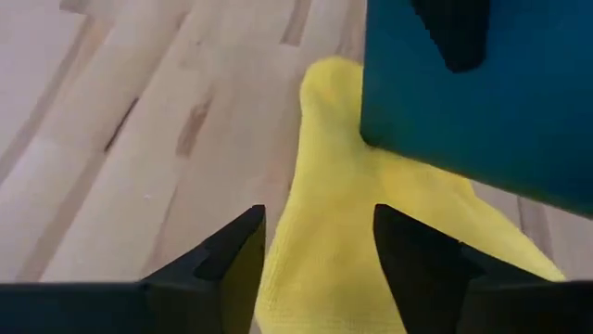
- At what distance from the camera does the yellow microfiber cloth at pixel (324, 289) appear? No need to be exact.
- About 14 cm.
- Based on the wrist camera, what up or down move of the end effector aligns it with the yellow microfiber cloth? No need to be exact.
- Around 5 cm down, I think.
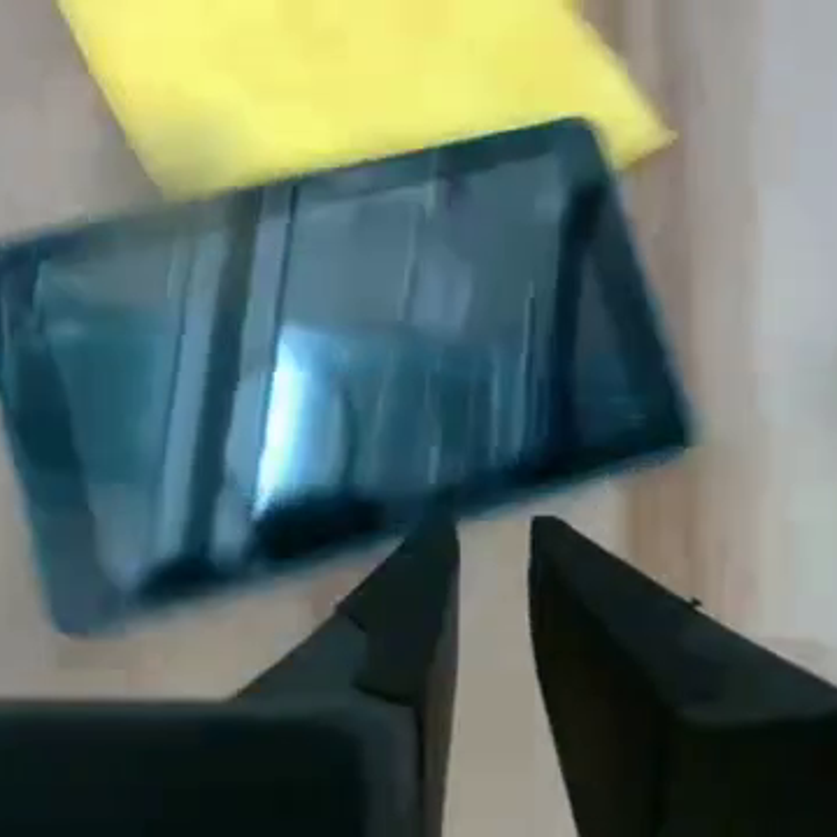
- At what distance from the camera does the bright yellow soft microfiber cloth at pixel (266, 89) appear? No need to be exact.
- About 24 cm.
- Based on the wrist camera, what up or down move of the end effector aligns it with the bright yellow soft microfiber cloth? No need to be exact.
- Around 8 cm up, I think.
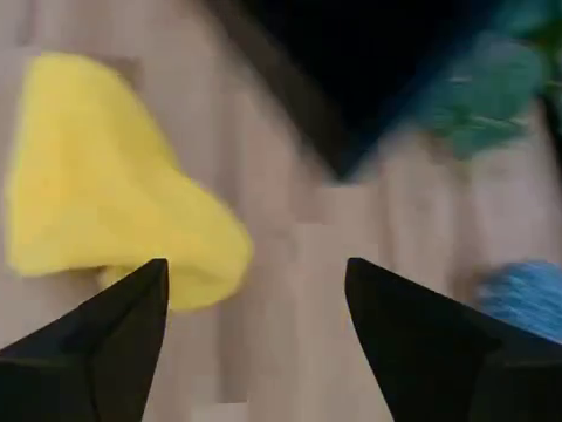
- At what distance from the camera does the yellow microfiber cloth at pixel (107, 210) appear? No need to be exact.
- About 27 cm.
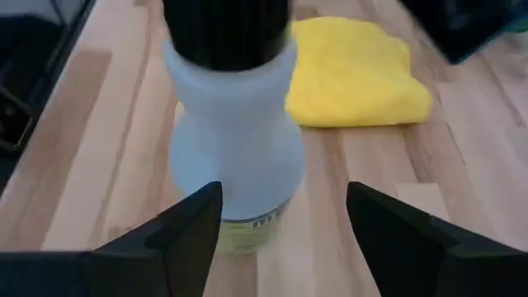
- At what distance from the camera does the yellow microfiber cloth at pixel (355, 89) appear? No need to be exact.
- About 29 cm.
